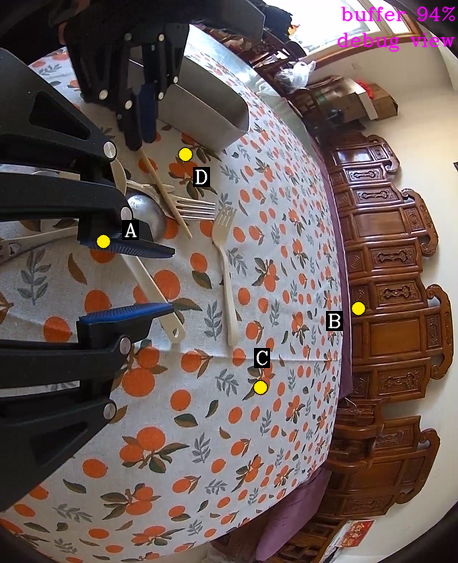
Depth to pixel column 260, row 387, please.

24 centimeters

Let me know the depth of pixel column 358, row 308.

102 centimeters

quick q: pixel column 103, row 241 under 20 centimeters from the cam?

yes

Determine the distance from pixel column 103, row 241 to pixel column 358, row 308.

125 centimeters

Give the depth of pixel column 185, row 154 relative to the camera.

23 centimeters

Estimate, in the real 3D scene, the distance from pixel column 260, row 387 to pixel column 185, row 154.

30 centimeters

